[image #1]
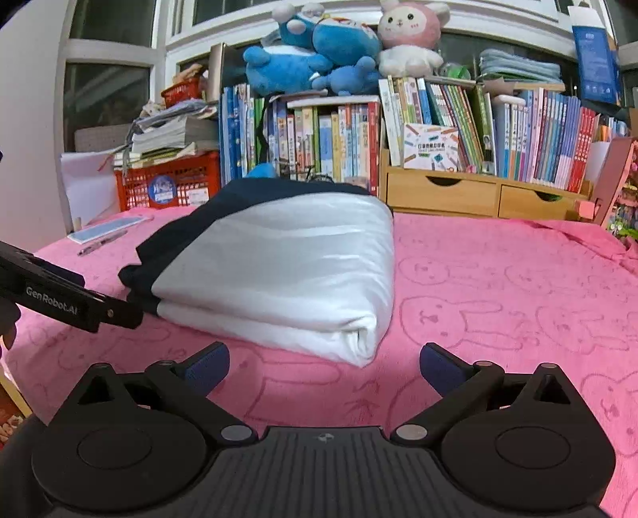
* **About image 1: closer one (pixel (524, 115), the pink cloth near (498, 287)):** The pink cloth near (498, 287).
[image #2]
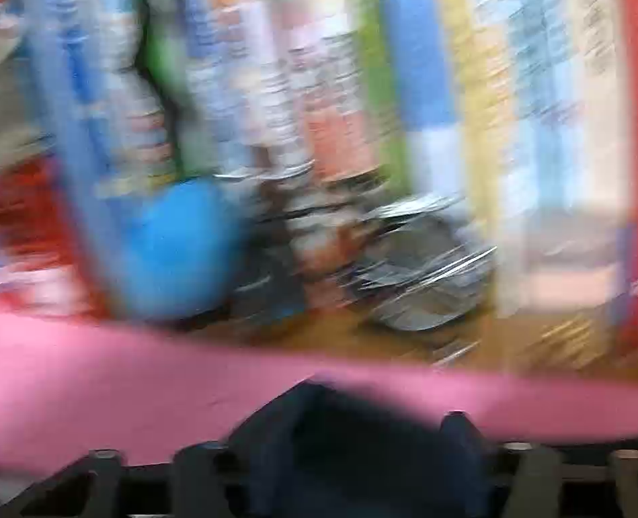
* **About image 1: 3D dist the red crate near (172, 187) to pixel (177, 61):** 51.3 cm.
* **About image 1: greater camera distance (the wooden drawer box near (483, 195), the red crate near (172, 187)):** The red crate.
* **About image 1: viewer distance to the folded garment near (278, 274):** 20.7 cm.
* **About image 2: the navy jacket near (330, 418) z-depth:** 17.5 cm.
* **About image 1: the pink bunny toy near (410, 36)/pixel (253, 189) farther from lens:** The pink bunny toy near (410, 36).
